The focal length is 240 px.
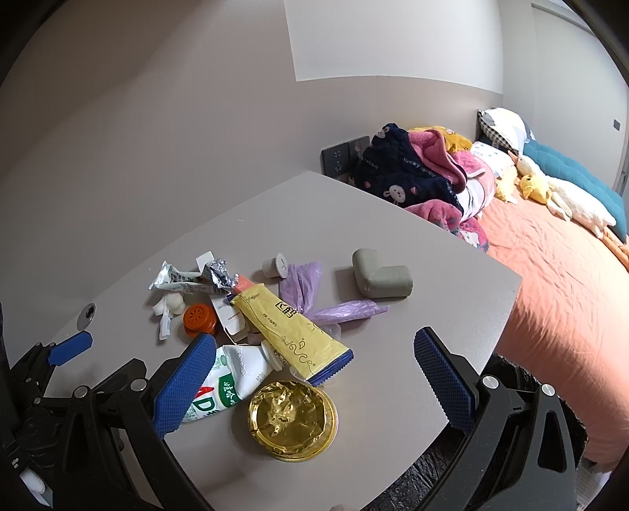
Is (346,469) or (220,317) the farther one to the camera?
(220,317)

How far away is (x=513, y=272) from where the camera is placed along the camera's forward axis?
0.266 m

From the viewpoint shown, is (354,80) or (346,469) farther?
(354,80)

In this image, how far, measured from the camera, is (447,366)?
0.246 feet

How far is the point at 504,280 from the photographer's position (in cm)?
26.0

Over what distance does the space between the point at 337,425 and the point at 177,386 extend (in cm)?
16.5

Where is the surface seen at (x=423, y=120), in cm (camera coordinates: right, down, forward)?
(41.9, -55.5, 73.4)

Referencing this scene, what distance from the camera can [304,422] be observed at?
16.2cm

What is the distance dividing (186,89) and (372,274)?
405mm

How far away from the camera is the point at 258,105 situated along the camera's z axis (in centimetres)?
37.6

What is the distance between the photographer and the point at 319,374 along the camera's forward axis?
0.167 meters

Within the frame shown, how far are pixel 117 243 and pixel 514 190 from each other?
1.576 meters

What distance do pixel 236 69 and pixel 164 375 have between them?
18.05 inches

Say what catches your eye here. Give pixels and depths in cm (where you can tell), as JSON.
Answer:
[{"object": "bed", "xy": [562, 275]}, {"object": "gold foil lid", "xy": [293, 421], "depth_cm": 16.3}, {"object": "yellow packet", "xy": [291, 334], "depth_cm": 19.7}, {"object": "black bag", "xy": [436, 468]}, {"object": "purple plastic wrap", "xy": [307, 287], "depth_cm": 28.6}, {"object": "grey corner guard", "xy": [379, 275], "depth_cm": 25.7}]

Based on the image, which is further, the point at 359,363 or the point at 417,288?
the point at 417,288

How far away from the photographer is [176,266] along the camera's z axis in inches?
14.10

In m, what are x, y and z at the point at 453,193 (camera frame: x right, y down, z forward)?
(0.306, -0.156, 0.451)

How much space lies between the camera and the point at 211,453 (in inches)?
6.44
